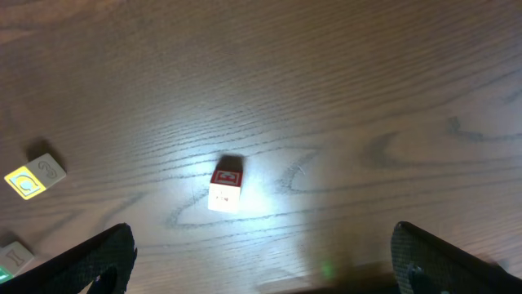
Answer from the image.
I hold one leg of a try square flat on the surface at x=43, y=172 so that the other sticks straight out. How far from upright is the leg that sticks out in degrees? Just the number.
88
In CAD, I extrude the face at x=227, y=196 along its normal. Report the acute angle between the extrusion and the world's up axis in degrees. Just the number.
3
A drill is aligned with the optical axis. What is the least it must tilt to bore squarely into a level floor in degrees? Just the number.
23
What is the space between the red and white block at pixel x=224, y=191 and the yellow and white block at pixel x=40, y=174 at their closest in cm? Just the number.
15.8
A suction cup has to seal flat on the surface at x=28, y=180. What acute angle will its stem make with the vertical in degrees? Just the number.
2
